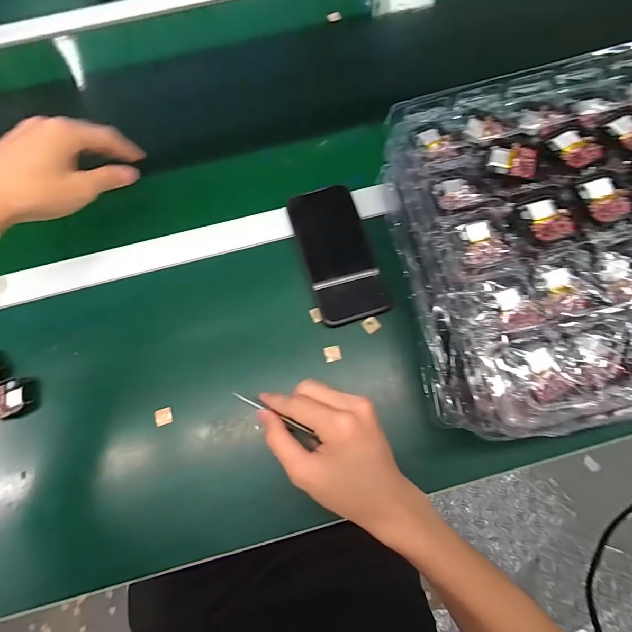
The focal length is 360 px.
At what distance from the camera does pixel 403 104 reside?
1.043ft

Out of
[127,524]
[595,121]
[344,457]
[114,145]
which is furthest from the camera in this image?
[127,524]

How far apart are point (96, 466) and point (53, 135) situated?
13.85 inches

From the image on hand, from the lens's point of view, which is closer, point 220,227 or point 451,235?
point 451,235

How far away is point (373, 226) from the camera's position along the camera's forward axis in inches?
15.54

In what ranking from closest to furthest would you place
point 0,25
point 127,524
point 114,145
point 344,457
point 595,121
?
point 344,457
point 595,121
point 114,145
point 127,524
point 0,25

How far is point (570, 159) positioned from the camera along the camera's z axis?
0.291 m

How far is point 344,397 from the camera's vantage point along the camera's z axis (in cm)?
29.4

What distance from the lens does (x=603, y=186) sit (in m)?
0.280

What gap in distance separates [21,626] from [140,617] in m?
0.850

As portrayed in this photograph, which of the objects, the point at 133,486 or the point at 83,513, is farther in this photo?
the point at 133,486

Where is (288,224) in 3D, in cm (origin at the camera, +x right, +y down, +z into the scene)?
(-3.2, -10.7, 41.7)

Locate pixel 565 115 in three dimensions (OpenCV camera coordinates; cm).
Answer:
(22.3, -17.9, 31.9)

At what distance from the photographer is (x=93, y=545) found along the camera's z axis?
0.396 m

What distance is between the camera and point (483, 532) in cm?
90.3

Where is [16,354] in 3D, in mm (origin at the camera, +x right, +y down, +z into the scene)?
(-324, 42, 386)

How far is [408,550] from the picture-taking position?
290 mm

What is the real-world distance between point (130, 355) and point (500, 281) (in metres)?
0.428

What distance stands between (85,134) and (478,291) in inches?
14.71

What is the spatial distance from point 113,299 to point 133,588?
357mm

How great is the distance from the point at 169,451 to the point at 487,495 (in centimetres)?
83.8

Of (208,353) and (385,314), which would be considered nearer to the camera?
(385,314)

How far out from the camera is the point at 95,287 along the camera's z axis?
422mm
